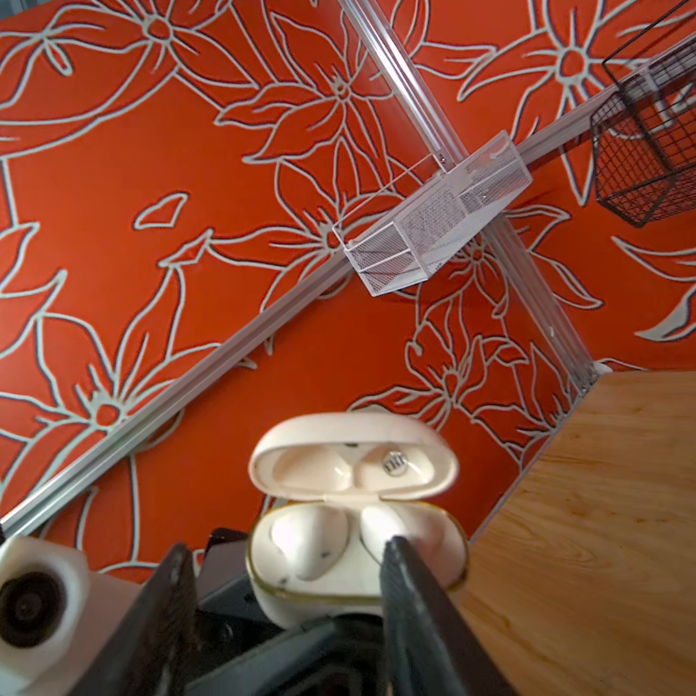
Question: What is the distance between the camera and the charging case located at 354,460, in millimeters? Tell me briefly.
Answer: Roughly 114 mm from the viewpoint.

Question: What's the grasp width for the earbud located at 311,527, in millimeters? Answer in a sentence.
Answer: I'd put it at 17 mm.

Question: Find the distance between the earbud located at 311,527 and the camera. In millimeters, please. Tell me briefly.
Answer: Looks like 100 mm.

